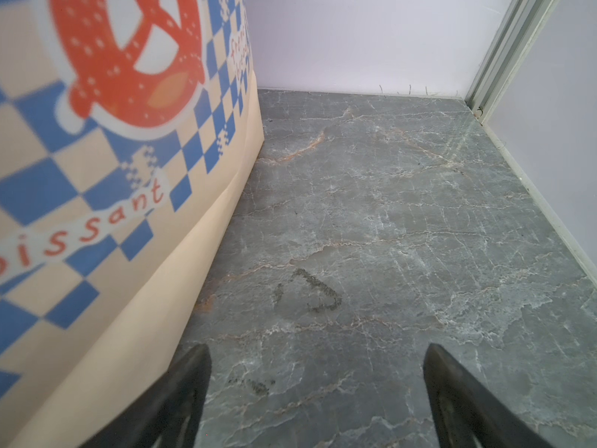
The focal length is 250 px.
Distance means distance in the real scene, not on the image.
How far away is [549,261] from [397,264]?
0.134 m

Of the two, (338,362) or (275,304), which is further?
(275,304)

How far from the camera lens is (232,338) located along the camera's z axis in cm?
17.3

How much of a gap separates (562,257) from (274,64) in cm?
40.9

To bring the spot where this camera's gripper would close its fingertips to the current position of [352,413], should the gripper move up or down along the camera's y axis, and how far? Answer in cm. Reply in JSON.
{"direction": "down", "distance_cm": 5.6}

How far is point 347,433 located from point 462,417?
0.098 meters

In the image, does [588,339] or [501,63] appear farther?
[501,63]

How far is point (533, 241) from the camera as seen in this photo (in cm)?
21.4

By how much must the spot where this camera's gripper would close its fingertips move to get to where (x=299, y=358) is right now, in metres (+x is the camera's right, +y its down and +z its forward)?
(-0.005, 0.034, 0.069)

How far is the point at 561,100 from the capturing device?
0.270 m

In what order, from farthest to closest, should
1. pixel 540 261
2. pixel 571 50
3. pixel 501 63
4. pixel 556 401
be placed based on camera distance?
pixel 501 63 → pixel 571 50 → pixel 540 261 → pixel 556 401

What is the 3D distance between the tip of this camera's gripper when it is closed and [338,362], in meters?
0.079

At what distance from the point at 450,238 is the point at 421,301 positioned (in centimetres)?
7.0

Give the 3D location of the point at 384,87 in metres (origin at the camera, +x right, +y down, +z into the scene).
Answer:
(0.143, -0.211, 0.399)

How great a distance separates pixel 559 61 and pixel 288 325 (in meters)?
0.414

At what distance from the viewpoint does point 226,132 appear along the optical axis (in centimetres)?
17.0

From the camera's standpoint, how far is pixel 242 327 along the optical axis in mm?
177

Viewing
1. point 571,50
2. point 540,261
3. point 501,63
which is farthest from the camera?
point 501,63

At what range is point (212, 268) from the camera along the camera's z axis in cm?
20.3

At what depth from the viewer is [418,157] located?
0.925ft

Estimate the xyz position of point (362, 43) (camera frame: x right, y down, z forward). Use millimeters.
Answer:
(95, -248, 355)

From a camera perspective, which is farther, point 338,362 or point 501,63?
point 501,63

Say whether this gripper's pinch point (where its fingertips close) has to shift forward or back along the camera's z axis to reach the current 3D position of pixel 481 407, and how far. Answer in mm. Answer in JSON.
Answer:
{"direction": "back", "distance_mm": 36}

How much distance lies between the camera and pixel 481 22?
12.83 inches

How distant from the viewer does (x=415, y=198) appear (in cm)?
24.5

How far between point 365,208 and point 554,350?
0.164m

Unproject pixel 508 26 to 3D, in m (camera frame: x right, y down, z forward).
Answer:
(0.290, -0.255, 0.316)
